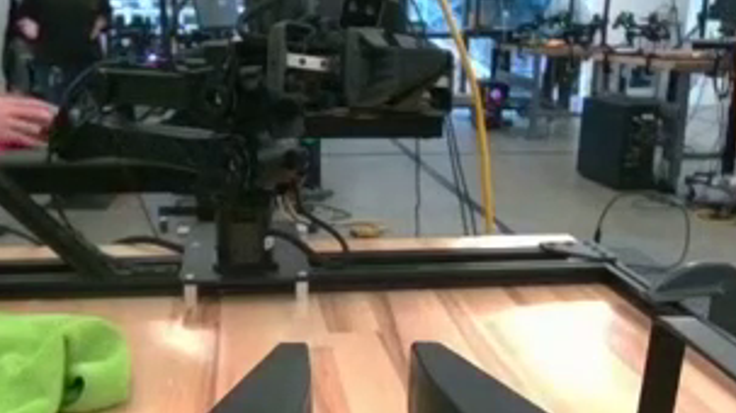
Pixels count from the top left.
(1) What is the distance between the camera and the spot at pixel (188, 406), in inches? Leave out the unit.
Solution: 21.3
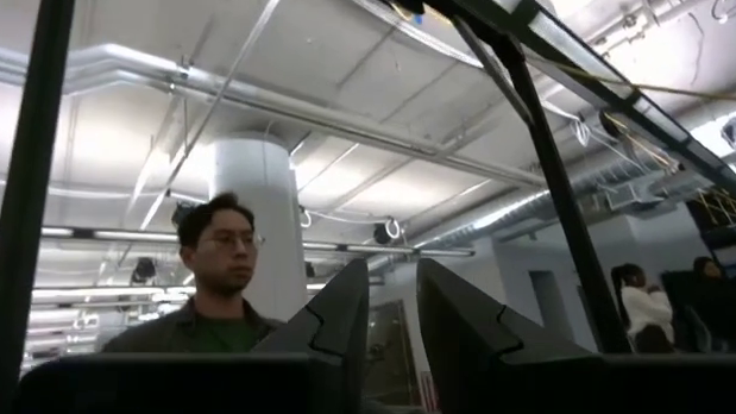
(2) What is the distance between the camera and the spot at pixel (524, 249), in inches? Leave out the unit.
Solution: 231.0
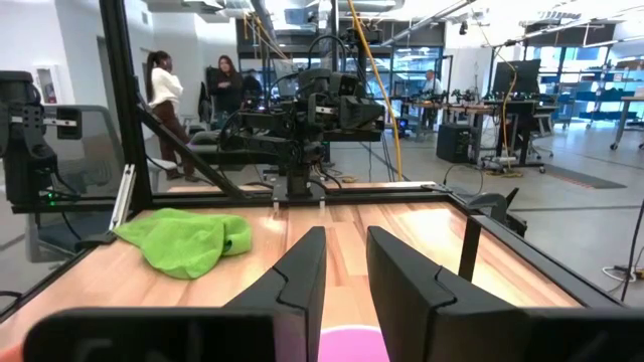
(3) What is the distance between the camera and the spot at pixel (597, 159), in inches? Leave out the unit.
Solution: 204.1
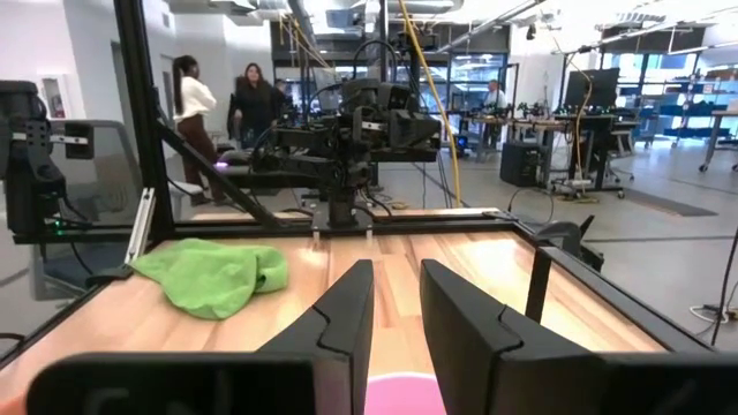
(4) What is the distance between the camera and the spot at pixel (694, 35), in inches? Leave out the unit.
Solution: 209.2
